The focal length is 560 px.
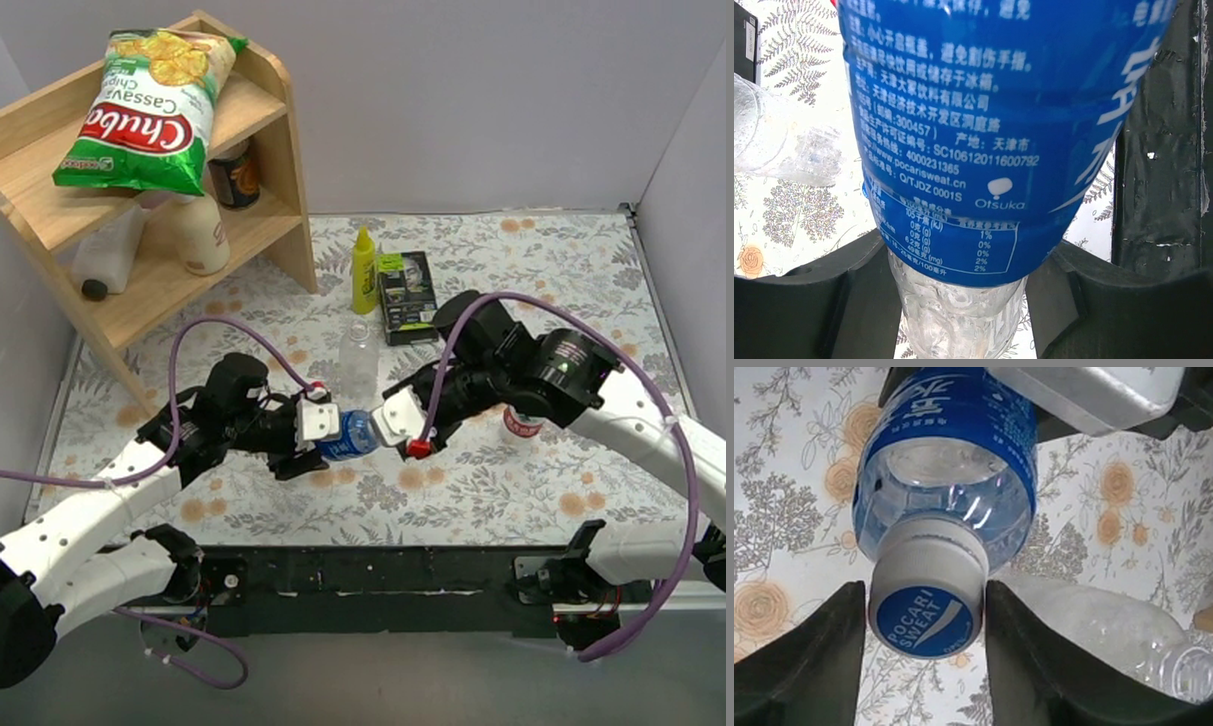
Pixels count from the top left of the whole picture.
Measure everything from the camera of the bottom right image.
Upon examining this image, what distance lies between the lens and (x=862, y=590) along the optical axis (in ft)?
0.469

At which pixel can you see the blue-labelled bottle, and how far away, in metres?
[949, 447], 0.170 metres

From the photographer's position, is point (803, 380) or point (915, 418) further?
point (803, 380)

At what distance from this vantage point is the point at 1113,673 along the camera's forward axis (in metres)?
0.091

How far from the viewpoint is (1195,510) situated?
56.7cm

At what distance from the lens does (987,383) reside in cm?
19.7

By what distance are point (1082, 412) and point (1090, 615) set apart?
0.206 metres

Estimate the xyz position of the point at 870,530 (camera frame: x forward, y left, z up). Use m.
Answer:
(0.179, 0.034, 0.005)

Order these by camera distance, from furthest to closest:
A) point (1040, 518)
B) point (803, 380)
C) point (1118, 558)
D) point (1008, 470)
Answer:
1. point (1118, 558)
2. point (1040, 518)
3. point (803, 380)
4. point (1008, 470)

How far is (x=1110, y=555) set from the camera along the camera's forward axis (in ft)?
1.691

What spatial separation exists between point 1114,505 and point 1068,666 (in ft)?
1.440

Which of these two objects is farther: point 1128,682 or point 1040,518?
point 1040,518

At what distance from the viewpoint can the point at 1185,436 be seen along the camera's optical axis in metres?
0.552

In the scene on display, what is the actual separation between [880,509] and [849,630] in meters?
0.061

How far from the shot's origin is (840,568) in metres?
0.390

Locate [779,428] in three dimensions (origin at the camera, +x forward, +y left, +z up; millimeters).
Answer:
(360, 130, 79)

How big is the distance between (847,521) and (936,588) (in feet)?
0.887

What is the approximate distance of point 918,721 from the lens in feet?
1.419
